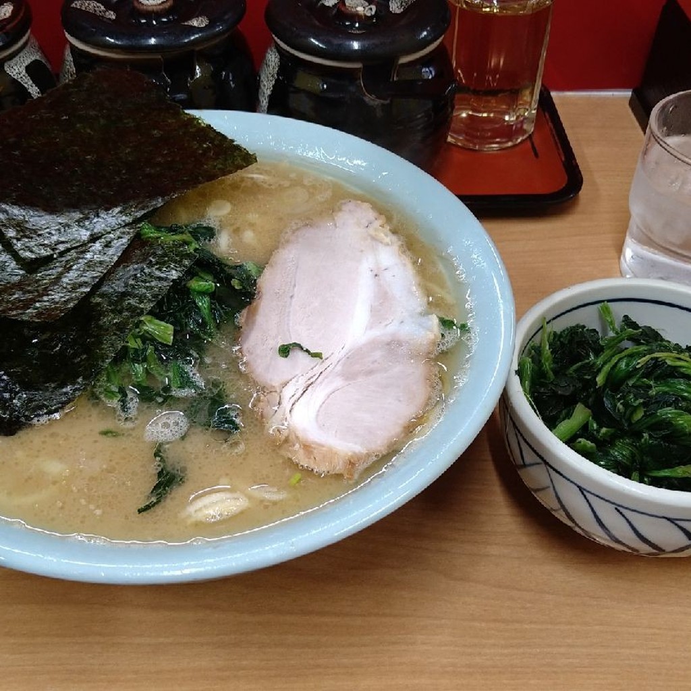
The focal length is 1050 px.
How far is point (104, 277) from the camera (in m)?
0.367
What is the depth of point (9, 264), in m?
0.361
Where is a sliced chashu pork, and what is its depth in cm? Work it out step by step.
Location: (352, 340)
Endpoints: (340, 472), (346, 201)
Size in the image = √((346 − 340)² + (472 − 201)²) = 271 px
Actual size ≈ 9.5 cm
Depth = focal length × actual size / size in the image = 1050 × 9.5 / 271 = 36.8 cm
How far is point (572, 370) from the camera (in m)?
0.373
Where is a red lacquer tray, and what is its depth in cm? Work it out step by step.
Location: (515, 169)
Endpoints: (447, 185), (572, 154)
Size in the image = √((572 − 447)² + (185 − 154)²) = 129 px
Actual size ≈ 6.0 cm
Depth = focal length × actual size / size in the image = 1050 × 6.0 / 129 = 48.8 cm
